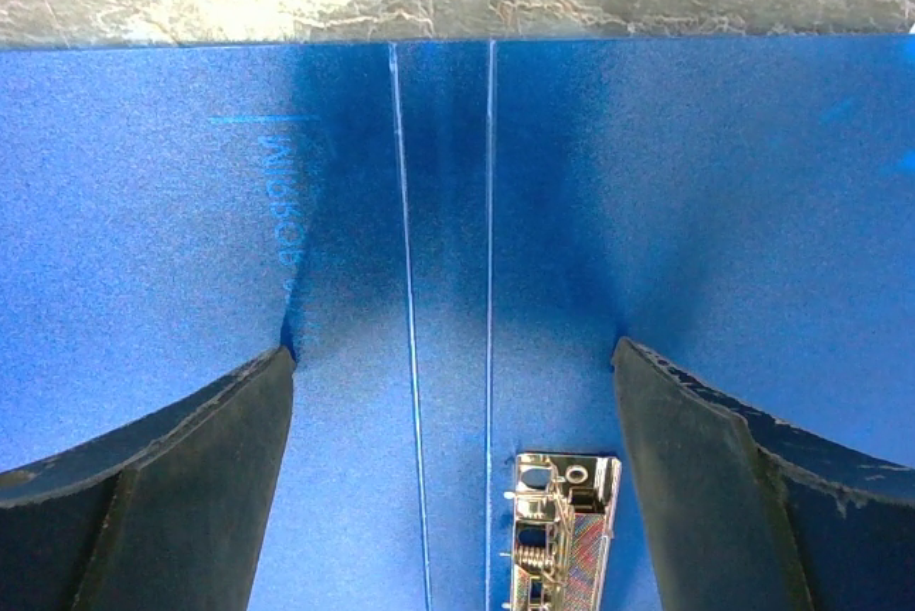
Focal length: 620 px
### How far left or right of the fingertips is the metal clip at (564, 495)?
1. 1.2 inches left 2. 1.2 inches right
2

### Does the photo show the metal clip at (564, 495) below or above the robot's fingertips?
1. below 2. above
1

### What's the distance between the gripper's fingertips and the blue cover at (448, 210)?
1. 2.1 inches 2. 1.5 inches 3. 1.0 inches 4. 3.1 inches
2

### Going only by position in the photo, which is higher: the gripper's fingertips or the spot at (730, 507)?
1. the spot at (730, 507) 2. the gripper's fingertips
2

